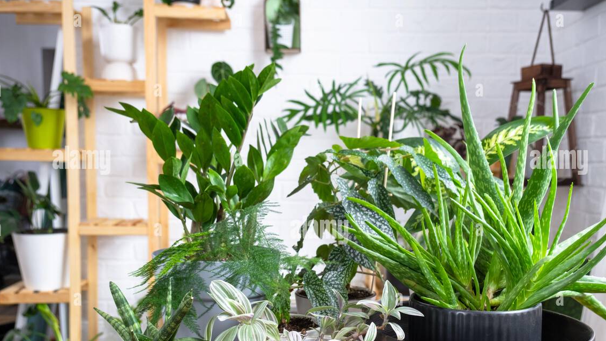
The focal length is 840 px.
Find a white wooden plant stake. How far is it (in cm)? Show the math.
Pixel: (390, 131)
Edges: (384, 186), (395, 91)
Span in pixels = √((395 - 384)² + (186 - 91)²) = 96 px
Actual span ≈ 15.0 cm
Depth = focal length · actual span / span in pixels = 840 · 15.0 / 96 = 131.2 cm
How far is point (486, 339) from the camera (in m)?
1.059
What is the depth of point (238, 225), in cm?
123.4
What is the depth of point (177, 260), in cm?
122.1
